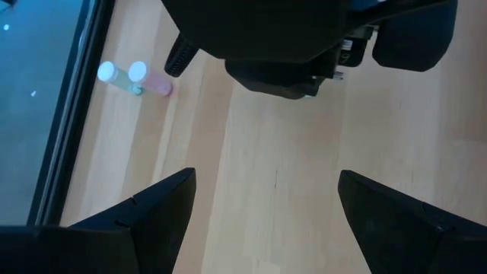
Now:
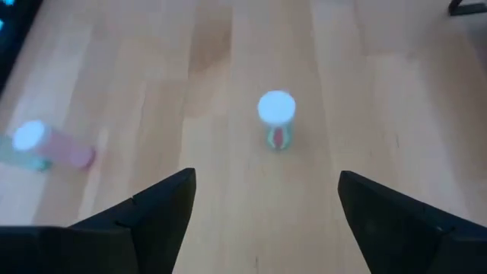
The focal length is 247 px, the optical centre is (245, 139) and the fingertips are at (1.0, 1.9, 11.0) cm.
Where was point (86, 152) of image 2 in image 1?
[167, 85]
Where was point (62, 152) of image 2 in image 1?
[152, 83]
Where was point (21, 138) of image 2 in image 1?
[132, 73]
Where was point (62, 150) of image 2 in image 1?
[152, 82]
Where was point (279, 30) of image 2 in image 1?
out of view
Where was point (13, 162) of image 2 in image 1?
[120, 85]
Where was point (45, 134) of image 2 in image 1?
[147, 74]
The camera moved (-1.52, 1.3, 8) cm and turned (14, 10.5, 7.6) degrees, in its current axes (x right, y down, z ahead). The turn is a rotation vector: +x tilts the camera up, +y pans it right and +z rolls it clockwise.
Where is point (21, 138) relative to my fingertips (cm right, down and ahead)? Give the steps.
In image 1: (132, 73)
Lens distortion: small
Without the rotation = (132, 73) rotated by (-14, -10.5, -7.6) degrees = (71, 151)
Disparity in x = 71 - 21 = 50 px
Pixels from centre = 71 - 245 = -174 px
Depth = (focal length * move right - pixels from centre * move ahead) / disparity = (247 * (-1.52) - (-174) * 8) / 50 = (-375.44 - (-1392)) / 50 = 1016.56 / 50 = 20.3 cm
Right of the camera ≈ -18.7 cm
Down from the camera ≈ -0.1 cm
From the fingertips = (right, down, depth) - fingertips = (-18.7, -0.1, 20.3) - (1.0, 1.9, 11.0) = (-19.7, -2.0, 9.3) cm
Is that point where the fingertips would close? no
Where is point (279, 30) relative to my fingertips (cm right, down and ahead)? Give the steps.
In image 1: out of view, so can't triangulate
Depth by eye ≈ 28.2 cm
Right of the camera ≈ 3.9 cm
Down from the camera ≈ -12.6 cm
From the fingertips = (right, down, depth) - fingertips = (3.9, -12.6, 28.2) - (1.0, 1.9, 11.0) = (2.9, -14.5, 17.2) cm
Is that point where the fingertips would close? no
